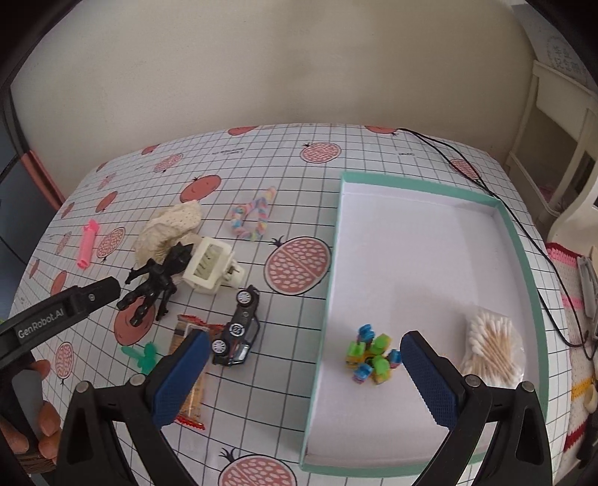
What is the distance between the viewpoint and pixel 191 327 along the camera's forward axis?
0.170m

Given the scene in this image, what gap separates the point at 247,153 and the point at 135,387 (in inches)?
15.34

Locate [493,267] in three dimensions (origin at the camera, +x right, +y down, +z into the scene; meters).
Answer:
(0.219, 0.004, 0.198)

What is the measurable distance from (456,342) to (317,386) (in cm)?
13.1

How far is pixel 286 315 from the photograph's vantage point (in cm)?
19.9

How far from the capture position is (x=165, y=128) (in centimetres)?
48.4

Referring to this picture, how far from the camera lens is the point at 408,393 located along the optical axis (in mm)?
148

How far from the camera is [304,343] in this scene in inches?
7.26

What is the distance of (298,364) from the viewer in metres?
0.174

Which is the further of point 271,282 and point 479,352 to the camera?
point 271,282

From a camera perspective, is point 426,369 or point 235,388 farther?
point 235,388

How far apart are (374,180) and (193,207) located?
0.711 feet

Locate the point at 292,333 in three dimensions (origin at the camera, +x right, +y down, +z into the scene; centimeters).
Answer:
(-0.9, 5.9, 19.0)

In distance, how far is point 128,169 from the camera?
430 millimetres

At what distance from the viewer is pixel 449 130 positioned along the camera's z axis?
38.1cm

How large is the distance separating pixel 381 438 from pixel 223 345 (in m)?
0.142

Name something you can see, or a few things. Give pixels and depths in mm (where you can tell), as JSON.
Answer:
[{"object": "shallow mint-green cardboard box", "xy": [321, 337]}, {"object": "multicoloured block toy", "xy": [372, 353], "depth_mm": 140}, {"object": "pastel twisted hair tie", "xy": [254, 219]}, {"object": "black toy car", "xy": [239, 333], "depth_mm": 164}]

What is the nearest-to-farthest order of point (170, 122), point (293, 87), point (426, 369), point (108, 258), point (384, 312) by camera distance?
point (426, 369), point (384, 312), point (108, 258), point (293, 87), point (170, 122)
